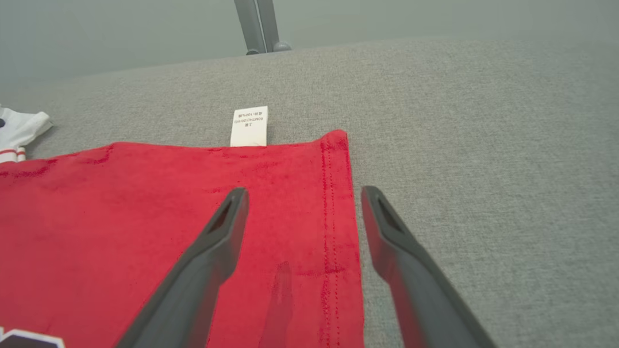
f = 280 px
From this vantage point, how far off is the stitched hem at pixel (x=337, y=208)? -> 16.9cm
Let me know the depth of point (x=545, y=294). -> 13.8cm
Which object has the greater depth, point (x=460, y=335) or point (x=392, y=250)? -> Point (x=392, y=250)
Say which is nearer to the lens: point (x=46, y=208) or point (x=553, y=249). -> Point (x=553, y=249)
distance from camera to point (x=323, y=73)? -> 26.6cm
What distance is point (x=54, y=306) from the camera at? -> 14.1cm
